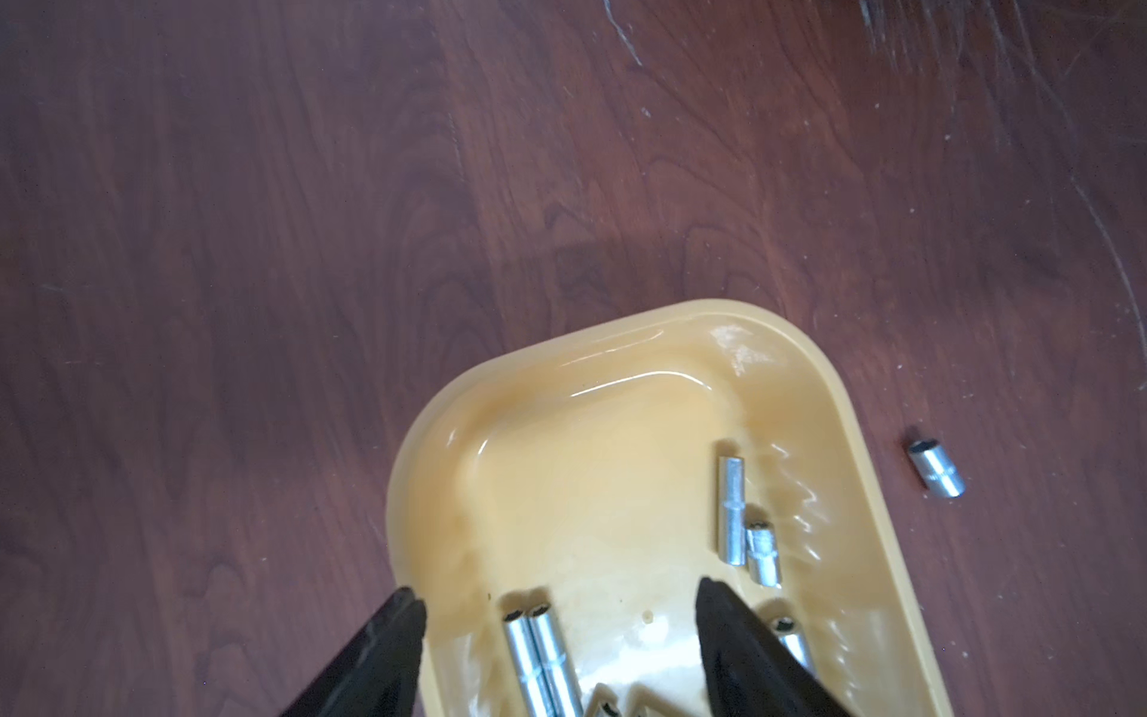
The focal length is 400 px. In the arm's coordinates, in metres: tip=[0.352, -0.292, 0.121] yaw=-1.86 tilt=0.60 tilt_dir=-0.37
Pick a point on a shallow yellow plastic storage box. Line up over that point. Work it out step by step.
Shallow yellow plastic storage box: pixel (555, 476)
Spot straight below the gripper: (556, 502)
Error right in the image ~ 0.000 m
Error up in the image ~ 0.011 m
Image right, in the arm's axes = (cos(yaw), sin(yaw)) = (cos(-1.86), sin(-1.86)) = (-0.285, -0.958)
Image up, in the arm's axes = (-sin(yaw), cos(yaw)) = (0.958, -0.285)
Move = error right * image right + error up * image up = 0.000 * (-0.285, -0.958) + 0.011 * (0.958, -0.285) = (0.011, -0.003) m
New position = tip + move = (0.352, -0.292) + (0.011, -0.003) = (0.363, -0.295) m
Distance to move = sqrt(0.011**2 + (-0.003)**2) = 0.011 m
Lined up already (within 0.02 m)? 0.011 < 0.02, so yes
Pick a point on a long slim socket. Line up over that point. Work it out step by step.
Long slim socket: pixel (730, 466)
Spot straight below the gripper: (556, 502)
Error right in the image ~ 0.085 m
Error up in the image ~ 0.015 m
Image right, in the arm's axes = (cos(yaw), sin(yaw)) = (cos(-1.86), sin(-1.86)) = (-0.285, -0.958)
Image up, in the arm's axes = (-sin(yaw), cos(yaw)) = (0.958, -0.285)
Move = error right * image right + error up * image up = 0.085 * (-0.285, -0.958) + 0.015 * (0.958, -0.285) = (-0.010, -0.086) m
New position = tip + move = (0.352, -0.292) + (-0.010, -0.086) = (0.342, -0.378) m
Distance to move = sqrt((-0.010)**2 + (-0.086)**2) = 0.087 m
Lined up already (within 0.02 m)? 0.087 >= 0.02, so no
